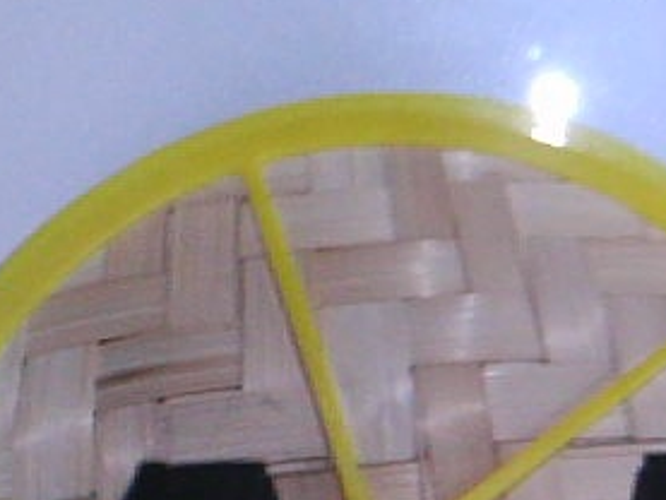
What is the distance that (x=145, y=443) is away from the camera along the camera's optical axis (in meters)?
0.225

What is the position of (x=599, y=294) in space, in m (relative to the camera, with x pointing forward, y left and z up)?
(0.231, -0.053, -0.009)

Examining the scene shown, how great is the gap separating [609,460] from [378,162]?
0.078 metres

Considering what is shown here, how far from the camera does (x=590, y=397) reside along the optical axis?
0.220 meters

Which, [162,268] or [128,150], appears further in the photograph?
[128,150]

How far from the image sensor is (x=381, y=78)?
16.28 inches

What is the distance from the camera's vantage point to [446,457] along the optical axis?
214 millimetres

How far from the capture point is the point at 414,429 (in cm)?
21.6

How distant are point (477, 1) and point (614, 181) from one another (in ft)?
0.623

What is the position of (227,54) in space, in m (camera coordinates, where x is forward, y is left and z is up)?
(0.419, 0.037, 0.069)

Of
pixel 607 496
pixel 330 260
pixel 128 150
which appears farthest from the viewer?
pixel 128 150

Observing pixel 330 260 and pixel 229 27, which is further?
pixel 229 27

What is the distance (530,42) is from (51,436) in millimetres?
245

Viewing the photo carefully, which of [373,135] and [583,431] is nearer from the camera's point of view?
[583,431]

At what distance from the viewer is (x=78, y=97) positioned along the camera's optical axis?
0.417 m

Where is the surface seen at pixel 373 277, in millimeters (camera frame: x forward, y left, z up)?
(233, -8, -5)

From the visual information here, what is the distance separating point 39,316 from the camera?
0.244m

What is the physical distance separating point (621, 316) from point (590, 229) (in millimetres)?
20

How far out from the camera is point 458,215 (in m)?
0.240

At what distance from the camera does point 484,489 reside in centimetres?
21.1

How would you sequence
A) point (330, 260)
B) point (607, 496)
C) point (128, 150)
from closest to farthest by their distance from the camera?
point (607, 496) < point (330, 260) < point (128, 150)

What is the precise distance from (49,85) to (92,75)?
0.015 meters

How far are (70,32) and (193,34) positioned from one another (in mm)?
43
